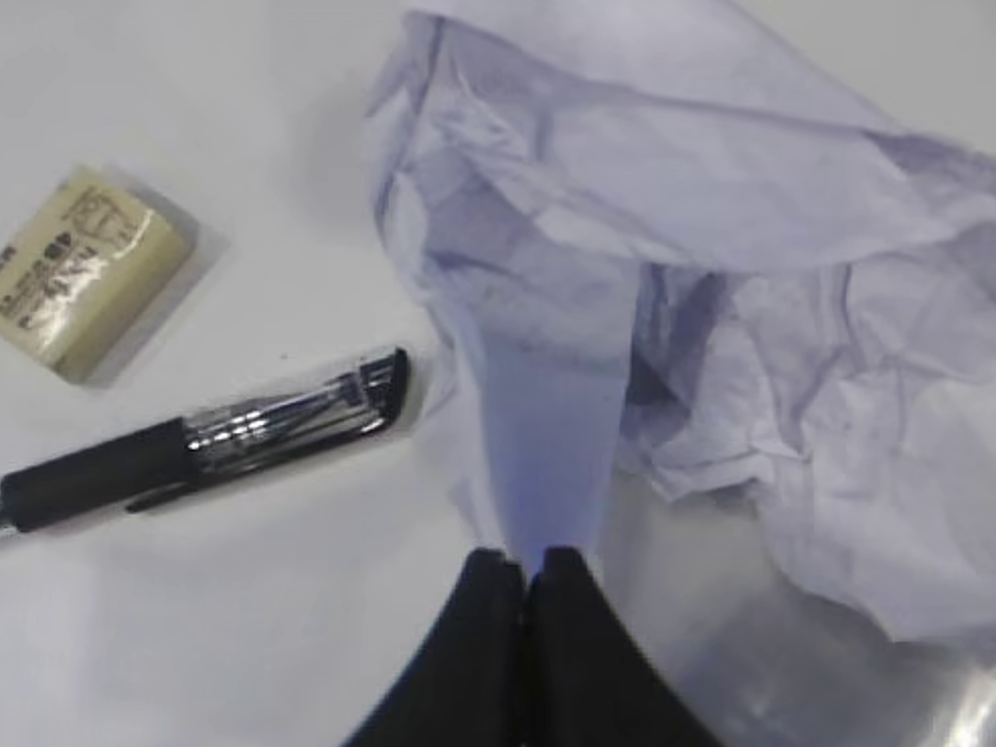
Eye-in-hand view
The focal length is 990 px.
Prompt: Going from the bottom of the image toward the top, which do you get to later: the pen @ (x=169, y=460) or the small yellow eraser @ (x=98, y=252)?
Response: the small yellow eraser

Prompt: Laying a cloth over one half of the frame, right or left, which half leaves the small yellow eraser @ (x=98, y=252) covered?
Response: left

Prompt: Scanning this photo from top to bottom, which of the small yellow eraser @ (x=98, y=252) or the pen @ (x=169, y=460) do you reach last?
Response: the pen

